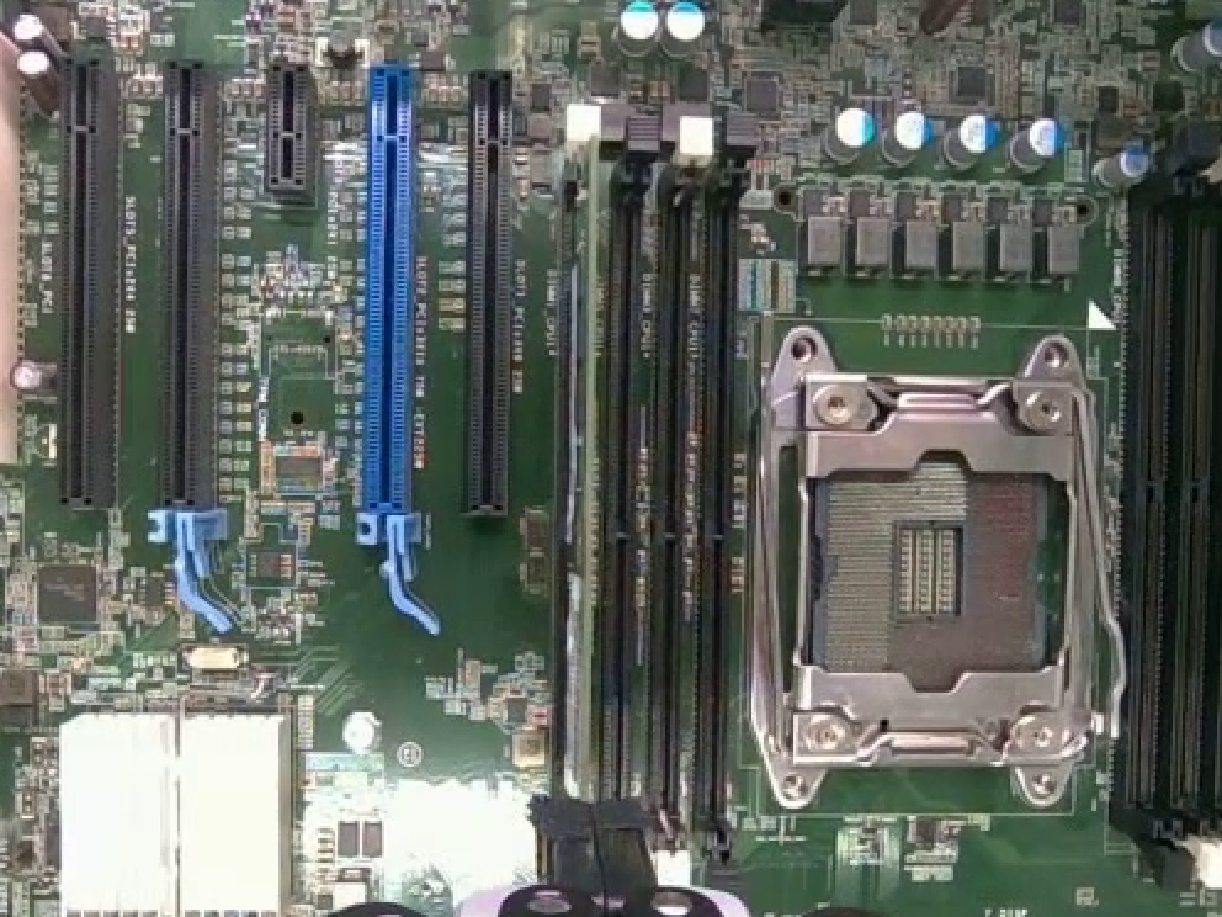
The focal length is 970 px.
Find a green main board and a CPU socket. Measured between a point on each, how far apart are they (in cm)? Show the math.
Green main board: pixel (1040, 891), depth ≈ 21.6 cm
CPU socket: pixel (932, 619), depth ≈ 21.0 cm
Gap in the image plane ≈ 6.7 cm
Depth gap = 21.6 − 21.0 = 0.6 cm
Total distance = √(gap in the image plane² + depth gap²) = √(6.7² + 0.6²) = 6.7 cm
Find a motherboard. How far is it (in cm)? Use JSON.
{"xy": [457, 378], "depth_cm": 20.7}
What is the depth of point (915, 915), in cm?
21.4
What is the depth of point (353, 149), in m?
0.205
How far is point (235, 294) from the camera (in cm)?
20.5
